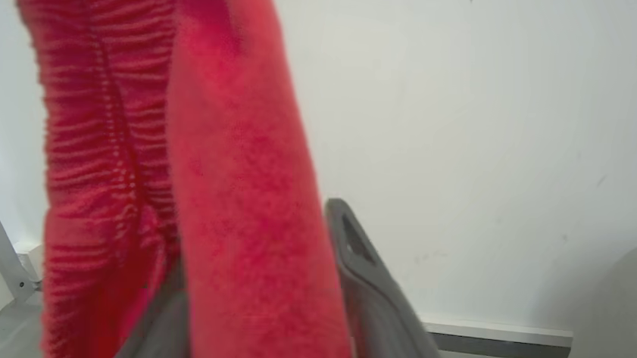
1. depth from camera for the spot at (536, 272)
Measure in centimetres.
Close to 59.1 centimetres.
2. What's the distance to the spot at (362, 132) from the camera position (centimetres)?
Around 56.2 centimetres.
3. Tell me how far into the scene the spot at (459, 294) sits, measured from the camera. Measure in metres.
I'd say 0.643 metres.
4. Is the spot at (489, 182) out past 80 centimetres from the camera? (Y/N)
N
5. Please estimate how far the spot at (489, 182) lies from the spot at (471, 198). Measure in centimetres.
Just about 3.4 centimetres.
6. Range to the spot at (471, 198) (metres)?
Looks like 0.566 metres.
